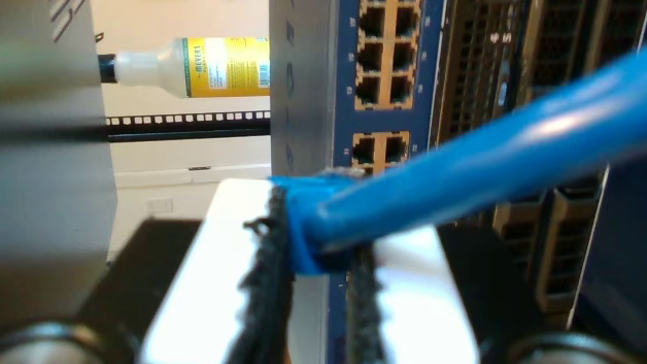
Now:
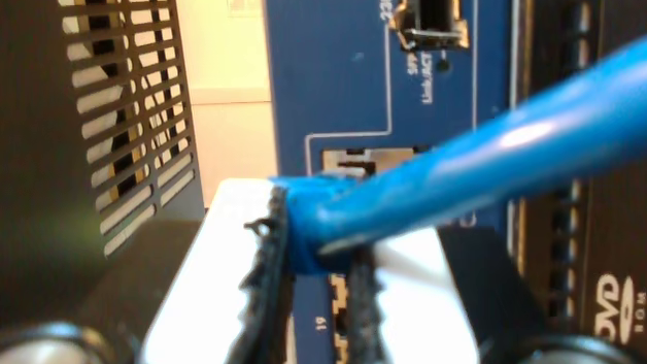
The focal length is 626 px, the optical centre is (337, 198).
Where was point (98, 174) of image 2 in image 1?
out of view
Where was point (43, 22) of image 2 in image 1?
out of view
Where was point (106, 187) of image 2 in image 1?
[52, 3]
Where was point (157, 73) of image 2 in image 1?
out of view
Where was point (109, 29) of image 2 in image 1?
out of view
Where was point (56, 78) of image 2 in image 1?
out of view
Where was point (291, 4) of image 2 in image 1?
out of view
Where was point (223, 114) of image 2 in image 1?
out of view
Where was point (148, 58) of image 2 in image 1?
out of view
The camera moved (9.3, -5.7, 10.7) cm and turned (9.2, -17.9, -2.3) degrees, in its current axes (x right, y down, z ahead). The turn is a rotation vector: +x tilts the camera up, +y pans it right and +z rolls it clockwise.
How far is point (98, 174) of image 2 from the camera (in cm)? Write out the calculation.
Match in image 1: out of view, so can't triangulate
Depth: about 37.3 cm
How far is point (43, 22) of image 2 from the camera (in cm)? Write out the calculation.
Match in image 1: out of view, so can't triangulate
Depth: about 31.7 cm
